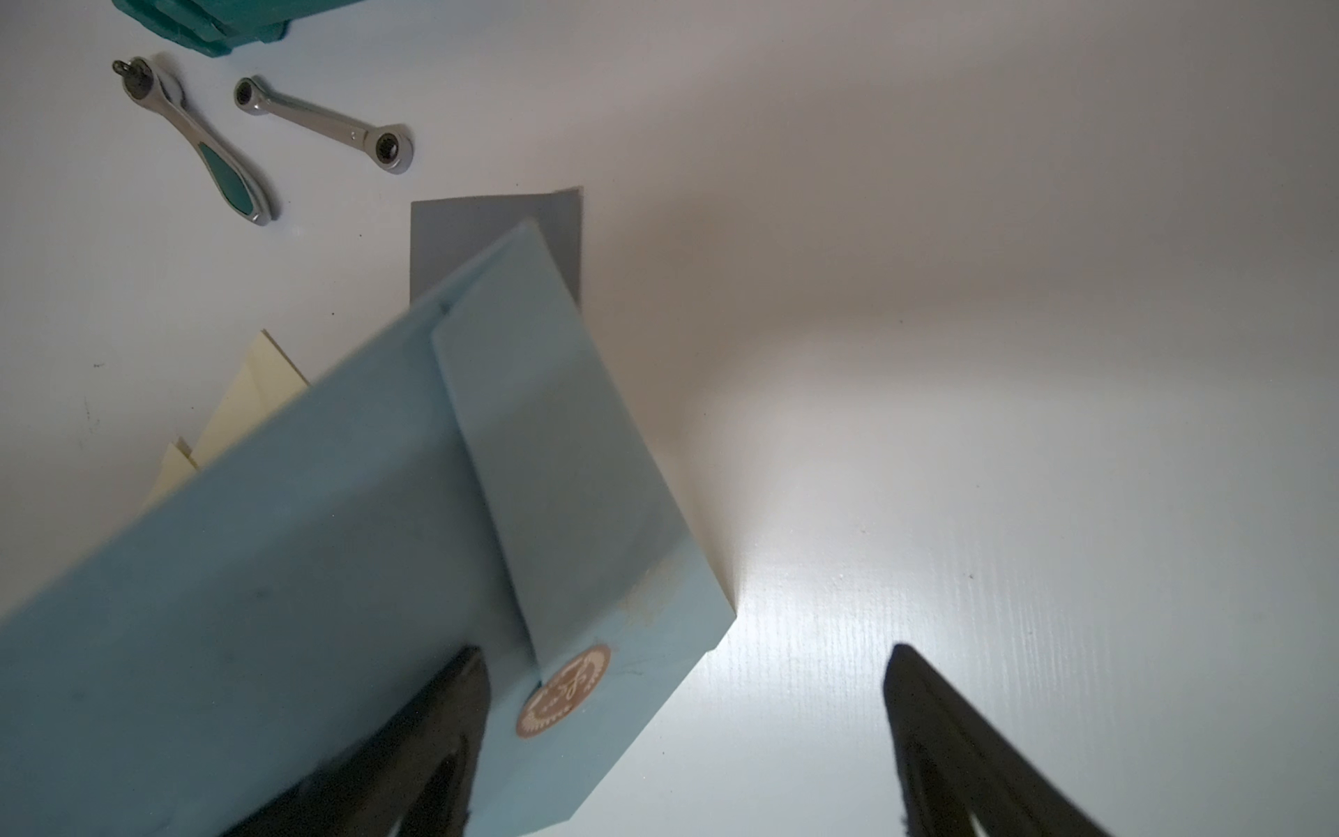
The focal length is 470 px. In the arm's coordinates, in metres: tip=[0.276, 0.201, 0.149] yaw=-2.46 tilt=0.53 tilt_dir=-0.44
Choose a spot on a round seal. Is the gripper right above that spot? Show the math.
Round seal: at (569, 687)
Where the gripper would land: (752, 522)
Gap right in the picture ≈ -0.043 m
Gap up in the picture ≈ -0.026 m
Picture right, in the arm's axes = (cos(yaw), sin(yaw)) = (cos(-2.46), sin(-2.46)) = (-0.777, -0.630)
Picture up, in the arm's axes = (-sin(yaw), cos(yaw)) = (0.630, -0.777)
Move = gap right × picture right + gap up × picture up = -0.043 × (-0.777, -0.630) + (-0.026) × (0.630, -0.777) = (0.017, 0.047) m
New position = tip + move = (0.276, 0.201) + (0.017, 0.047) = (0.293, 0.248) m
Length of the move = √(0.017² + 0.047²) = 0.050 m
Lined up (within 0.02 m)? 0.050 ≥ 0.02, so no
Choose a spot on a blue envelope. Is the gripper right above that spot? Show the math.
Blue envelope: at (146, 730)
Where the gripper would land: (752, 522)
Gap right in the picture ≈ -0.053 m
Gap up in the picture ≈ 0.014 m, after correcting for the viewing angle (in raw pixels, the point is below the landing spot)
Picture right, in the arm's axes = (cos(yaw), sin(yaw)) = (cos(-2.46), sin(-2.46)) = (-0.777, -0.630)
Picture up, in the arm's axes = (-sin(yaw), cos(yaw)) = (0.630, -0.777)
Move = gap right × picture right + gap up × picture up = -0.053 × (-0.777, -0.630) + 0.014 × (0.630, -0.777) = (0.050, 0.023) m
New position = tip + move = (0.276, 0.201) + (0.050, 0.023) = (0.326, 0.224) m
Length of the move = √(0.050² + 0.023²) = 0.055 m
Lined up (within 0.02 m)? 0.055 ≥ 0.02, so no
